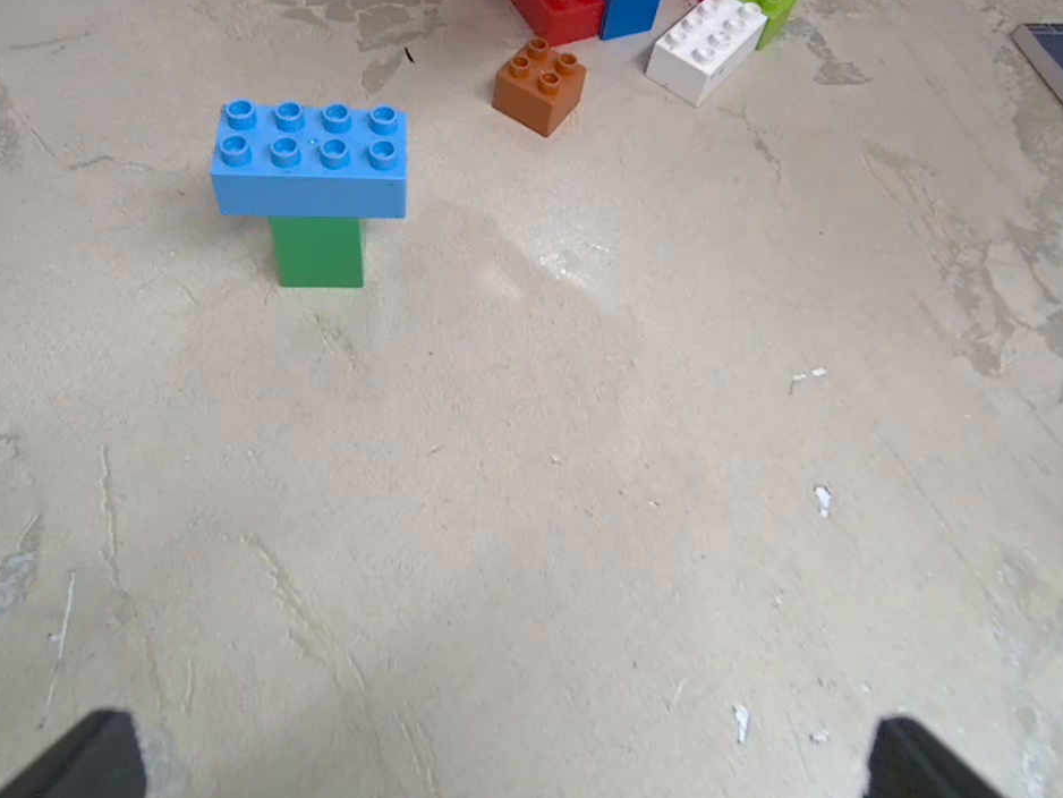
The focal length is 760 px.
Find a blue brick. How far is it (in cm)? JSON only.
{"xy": [302, 160], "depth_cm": 25.0}
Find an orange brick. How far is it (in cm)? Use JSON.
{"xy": [543, 75], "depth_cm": 34.1}
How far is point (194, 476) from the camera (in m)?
0.246
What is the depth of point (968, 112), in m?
0.400
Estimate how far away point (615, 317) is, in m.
0.300
